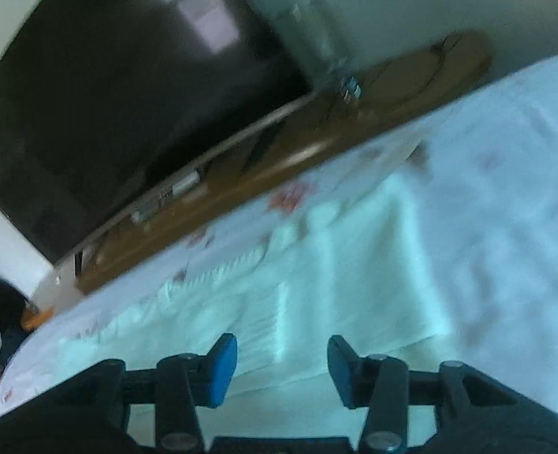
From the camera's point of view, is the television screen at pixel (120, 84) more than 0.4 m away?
yes
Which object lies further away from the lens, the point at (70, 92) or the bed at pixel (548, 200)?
the point at (70, 92)
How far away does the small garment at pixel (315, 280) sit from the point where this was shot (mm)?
261 mm
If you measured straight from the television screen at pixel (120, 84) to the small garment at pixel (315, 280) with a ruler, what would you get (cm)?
79.2 cm
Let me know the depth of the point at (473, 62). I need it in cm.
63.6 cm
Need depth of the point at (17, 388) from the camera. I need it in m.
0.446 m
